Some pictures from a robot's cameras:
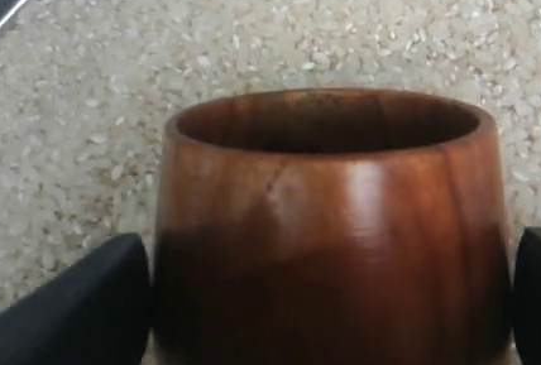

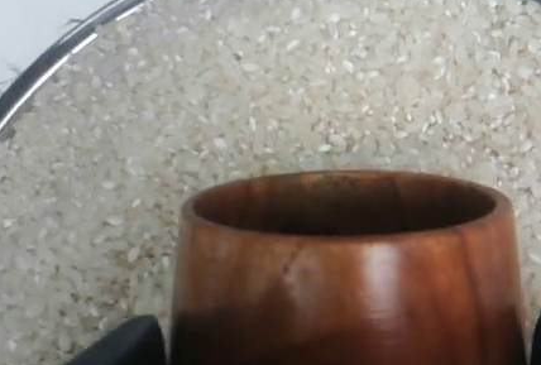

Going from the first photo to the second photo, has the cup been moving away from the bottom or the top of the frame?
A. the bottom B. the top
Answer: B. the top
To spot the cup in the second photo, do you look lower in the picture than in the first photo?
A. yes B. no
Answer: A. yes
